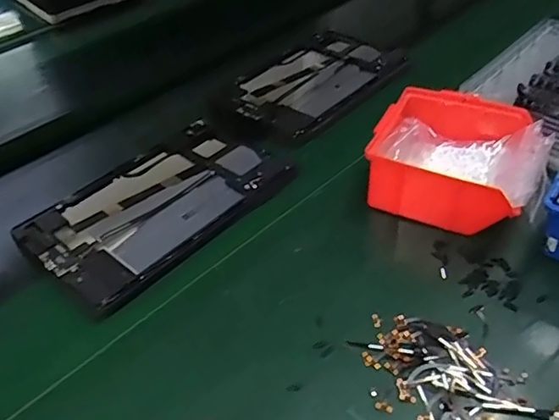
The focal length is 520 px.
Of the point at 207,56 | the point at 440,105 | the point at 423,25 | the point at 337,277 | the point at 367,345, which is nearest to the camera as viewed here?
the point at 367,345

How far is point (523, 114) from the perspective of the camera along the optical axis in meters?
0.487

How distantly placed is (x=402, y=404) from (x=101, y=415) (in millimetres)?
219

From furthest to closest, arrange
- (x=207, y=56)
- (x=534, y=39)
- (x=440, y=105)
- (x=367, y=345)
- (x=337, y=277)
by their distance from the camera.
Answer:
(x=207, y=56) > (x=534, y=39) > (x=440, y=105) > (x=337, y=277) > (x=367, y=345)

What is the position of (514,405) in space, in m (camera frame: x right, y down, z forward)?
(0.156, 0.130, 0.346)

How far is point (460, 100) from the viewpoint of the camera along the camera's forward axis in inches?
19.83

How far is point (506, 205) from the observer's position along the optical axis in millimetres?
417

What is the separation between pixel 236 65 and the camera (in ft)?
4.463

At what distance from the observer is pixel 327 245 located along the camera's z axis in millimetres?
458

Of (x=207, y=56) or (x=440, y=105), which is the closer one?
(x=440, y=105)

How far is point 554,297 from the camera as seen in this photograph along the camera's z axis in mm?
406

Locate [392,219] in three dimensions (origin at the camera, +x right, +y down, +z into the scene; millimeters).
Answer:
(104, 9, 482)

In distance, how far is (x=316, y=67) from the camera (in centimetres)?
68.0

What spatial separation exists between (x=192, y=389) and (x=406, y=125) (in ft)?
1.012

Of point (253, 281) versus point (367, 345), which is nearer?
point (367, 345)

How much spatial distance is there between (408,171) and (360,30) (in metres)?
1.293

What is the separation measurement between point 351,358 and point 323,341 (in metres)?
0.025

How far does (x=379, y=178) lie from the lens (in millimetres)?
464

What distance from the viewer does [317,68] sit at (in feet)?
2.221

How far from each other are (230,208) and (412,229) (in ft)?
0.559

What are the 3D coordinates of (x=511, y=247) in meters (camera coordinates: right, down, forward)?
(0.196, 0.032, 0.441)

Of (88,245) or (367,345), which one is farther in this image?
(88,245)

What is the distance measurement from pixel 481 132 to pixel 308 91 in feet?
0.701
